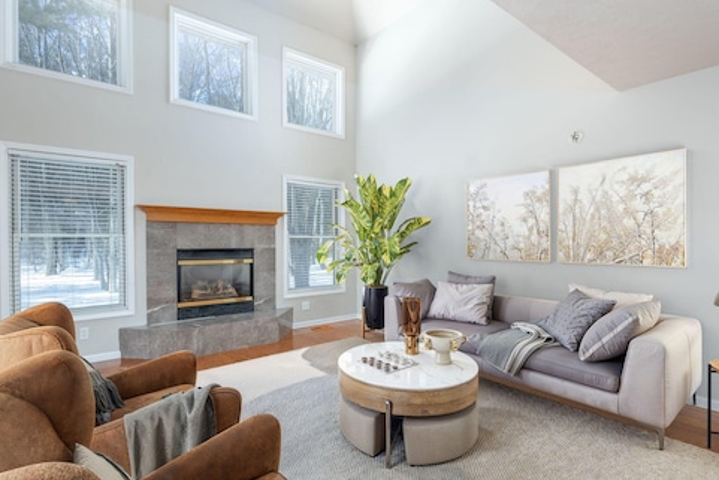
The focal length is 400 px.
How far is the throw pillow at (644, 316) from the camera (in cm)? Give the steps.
Edge pixels: (659, 301), (635, 335)
Physical size ≈ 29.3 cm
Apparent size = √((659 - 635)² + (335 - 301)²) = 42 px
Depth = focal length × physical size / apparent size = 400 × 29.3 / 42 = 279.0 cm
